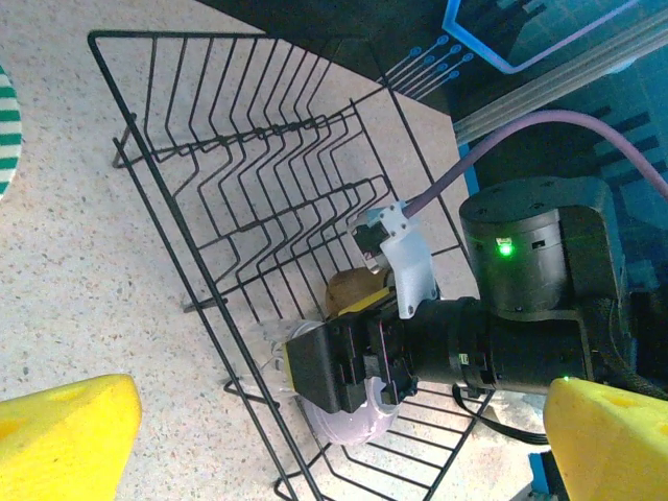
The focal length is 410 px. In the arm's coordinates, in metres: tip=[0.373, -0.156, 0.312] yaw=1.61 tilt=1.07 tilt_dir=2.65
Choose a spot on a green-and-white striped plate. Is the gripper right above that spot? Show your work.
Green-and-white striped plate: pixel (10, 143)
Where the gripper would land: (68, 407)
Error right in the picture ~ -0.083 m
Error up in the picture ~ 0.182 m
Picture right, in the arm's axes = (cos(yaw), sin(yaw)) = (cos(1.61), sin(1.61)) = (-0.039, 0.999)
Picture up, in the arm's axes = (-sin(yaw), cos(yaw)) = (-0.999, -0.039)
Move = error right * picture right + error up * picture up = -0.083 * (-0.039, 0.999) + 0.182 * (-0.999, -0.039) = (-0.179, -0.090) m
New position = tip + move = (0.373, -0.156) + (-0.179, -0.090) = (0.194, -0.246) m
Length of the move = sqrt((-0.179)**2 + (-0.090)**2) = 0.200 m
Lined up (within 0.02 m)? 0.200 >= 0.02, so no
